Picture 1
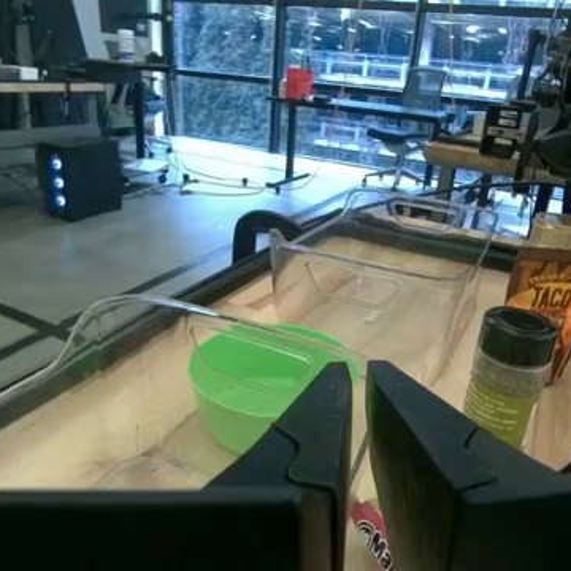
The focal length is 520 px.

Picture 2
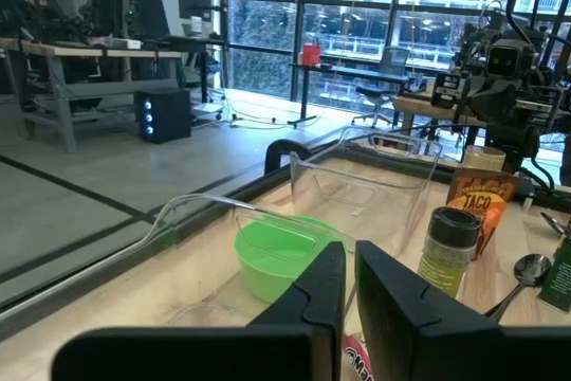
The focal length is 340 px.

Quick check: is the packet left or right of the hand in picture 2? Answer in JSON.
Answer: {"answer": "right"}
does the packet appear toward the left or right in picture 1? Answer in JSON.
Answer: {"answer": "right"}
